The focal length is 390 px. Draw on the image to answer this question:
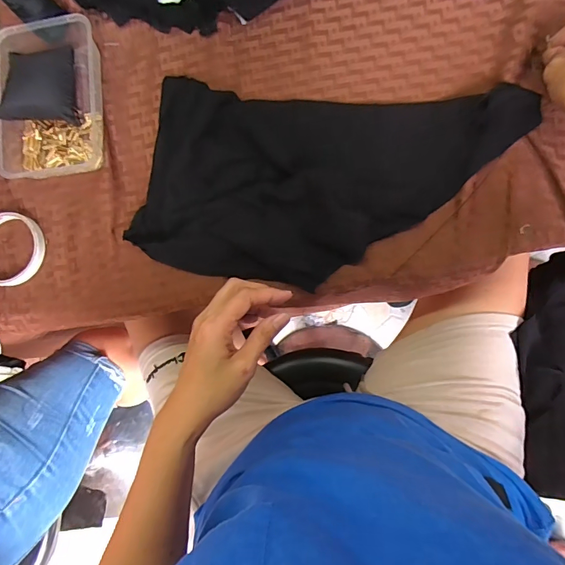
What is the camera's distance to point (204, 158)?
0.435 metres

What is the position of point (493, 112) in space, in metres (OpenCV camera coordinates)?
(0.213, -0.172, 0.410)

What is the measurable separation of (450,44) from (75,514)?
103.8cm

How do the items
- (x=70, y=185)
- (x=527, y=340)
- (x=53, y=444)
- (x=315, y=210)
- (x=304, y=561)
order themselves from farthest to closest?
(x=53, y=444), (x=527, y=340), (x=70, y=185), (x=315, y=210), (x=304, y=561)

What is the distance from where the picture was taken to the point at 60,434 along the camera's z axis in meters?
0.586

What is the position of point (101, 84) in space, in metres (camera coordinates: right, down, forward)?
(-0.219, -0.237, 0.470)

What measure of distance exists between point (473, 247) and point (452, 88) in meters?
0.175

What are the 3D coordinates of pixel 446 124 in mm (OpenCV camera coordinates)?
(171, -165, 420)

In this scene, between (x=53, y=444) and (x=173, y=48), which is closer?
(x=173, y=48)

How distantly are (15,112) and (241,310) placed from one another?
1.116 ft

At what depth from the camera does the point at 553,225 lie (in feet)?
1.354

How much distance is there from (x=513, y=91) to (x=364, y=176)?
0.544 feet

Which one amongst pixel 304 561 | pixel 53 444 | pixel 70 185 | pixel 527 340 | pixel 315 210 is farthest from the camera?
pixel 53 444

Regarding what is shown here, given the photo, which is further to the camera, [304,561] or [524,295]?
[524,295]

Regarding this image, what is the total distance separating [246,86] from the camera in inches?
17.98

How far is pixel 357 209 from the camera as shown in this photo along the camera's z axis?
420 millimetres

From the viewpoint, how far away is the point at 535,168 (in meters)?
0.418

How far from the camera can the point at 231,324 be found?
0.337 metres

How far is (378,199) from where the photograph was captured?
1.392ft

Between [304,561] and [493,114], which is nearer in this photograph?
[304,561]

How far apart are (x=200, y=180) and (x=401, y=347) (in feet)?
1.113

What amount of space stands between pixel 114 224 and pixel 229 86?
0.208m

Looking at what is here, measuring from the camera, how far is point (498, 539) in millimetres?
228
